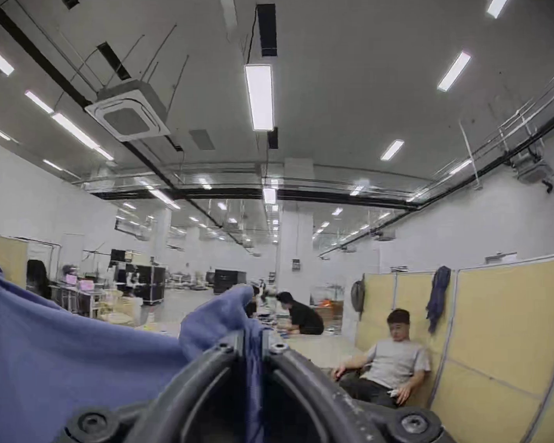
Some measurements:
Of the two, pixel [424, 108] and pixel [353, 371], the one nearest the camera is pixel [353, 371].
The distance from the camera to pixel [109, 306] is 250 centimetres.
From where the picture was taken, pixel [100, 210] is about 510 centimetres away.
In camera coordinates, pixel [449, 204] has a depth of 547 centimetres.
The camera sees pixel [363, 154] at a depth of 657 centimetres.
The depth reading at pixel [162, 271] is 655 centimetres.
